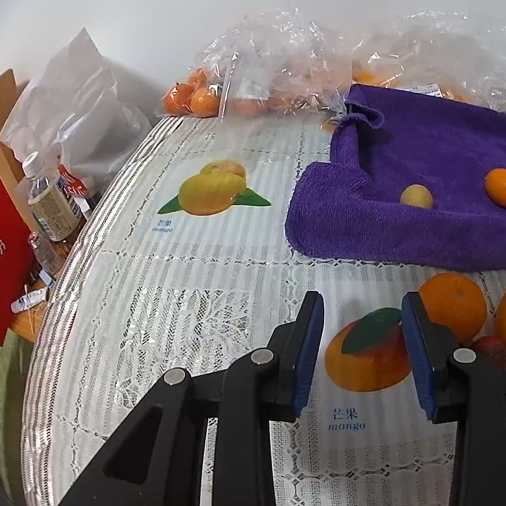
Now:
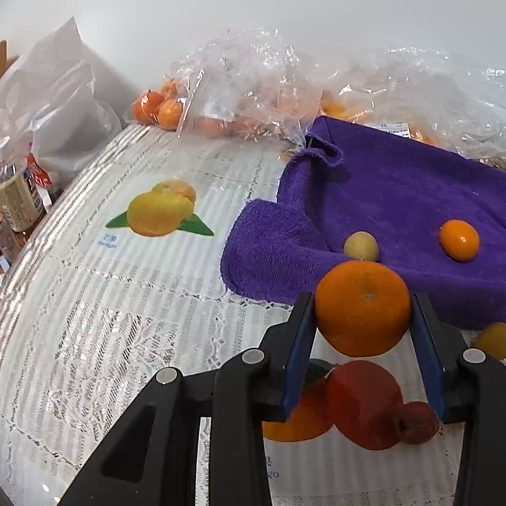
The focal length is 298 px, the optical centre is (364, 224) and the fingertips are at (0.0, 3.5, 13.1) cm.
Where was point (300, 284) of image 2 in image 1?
[366, 236]
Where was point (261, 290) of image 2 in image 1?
[327, 248]
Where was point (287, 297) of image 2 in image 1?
[353, 252]
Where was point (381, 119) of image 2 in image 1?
[411, 82]
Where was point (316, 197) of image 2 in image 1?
[364, 160]
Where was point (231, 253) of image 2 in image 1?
[295, 216]
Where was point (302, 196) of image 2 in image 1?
[355, 155]
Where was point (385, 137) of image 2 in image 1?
[420, 98]
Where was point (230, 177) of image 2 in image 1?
[276, 150]
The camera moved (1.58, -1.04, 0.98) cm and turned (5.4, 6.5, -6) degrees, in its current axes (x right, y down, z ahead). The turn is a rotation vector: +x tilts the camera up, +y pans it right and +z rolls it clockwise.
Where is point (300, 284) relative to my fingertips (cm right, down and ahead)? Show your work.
Match in image 1: (366, 236)
Lens distortion: too large to triangulate
Estimated depth ~ 15.9 cm
Right of the camera = (x - centre x) * depth / focal length = (300 - 364) * 15.9 / 298 = -3.4 cm
Down from the camera = (y - centre y) * depth / focal length = (284 - 224) * 15.9 / 298 = 3.2 cm
Offset = (right, down, depth) - fingertips = (-3.4, 3.2, 15.9) - (0.0, 3.5, 13.1) = (-3.4, -0.3, 2.8) cm
If I closed now, would that point be between the fingertips? no
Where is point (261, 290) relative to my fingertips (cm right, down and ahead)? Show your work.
Match in image 1: (327, 248)
Lens distortion: too large to triangulate
Estimated depth ~ 16.0 cm
Right of the camera ~ -5.9 cm
Down from the camera ~ 3.8 cm
Offset = (right, down, depth) - fingertips = (-5.9, 3.8, 16.0) - (0.0, 3.5, 13.1) = (-5.9, 0.3, 2.9) cm
If I closed now, would that point be between the fingertips? no
